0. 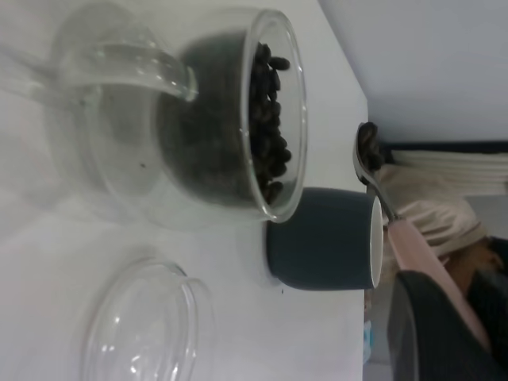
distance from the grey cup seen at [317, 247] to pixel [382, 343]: 1.349 metres
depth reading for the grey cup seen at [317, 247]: 0.393 metres
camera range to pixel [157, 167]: 0.259 metres
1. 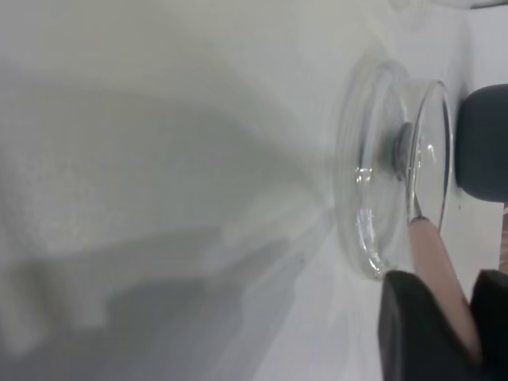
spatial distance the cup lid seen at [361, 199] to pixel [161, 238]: 0.121 metres
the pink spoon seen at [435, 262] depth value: 0.140 metres
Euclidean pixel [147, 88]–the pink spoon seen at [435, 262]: 0.094 metres
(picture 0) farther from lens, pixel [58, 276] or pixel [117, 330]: pixel [117, 330]
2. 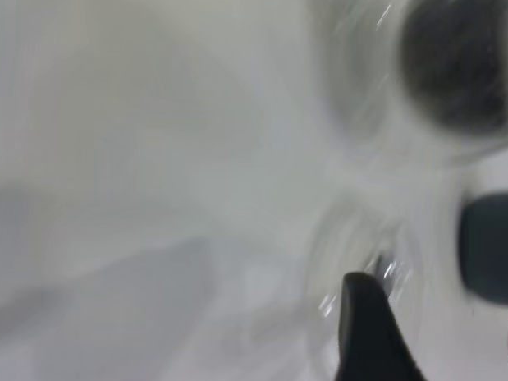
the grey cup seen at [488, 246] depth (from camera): 0.384 metres
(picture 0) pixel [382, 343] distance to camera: 1.615 metres
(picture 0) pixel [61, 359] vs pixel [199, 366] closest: pixel [61, 359]
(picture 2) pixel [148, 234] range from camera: 0.146 metres
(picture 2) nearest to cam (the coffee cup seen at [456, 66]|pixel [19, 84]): pixel [19, 84]
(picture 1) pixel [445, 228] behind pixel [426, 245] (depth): 0.223 metres
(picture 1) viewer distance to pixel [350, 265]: 0.201 metres
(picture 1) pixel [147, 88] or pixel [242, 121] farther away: pixel [242, 121]
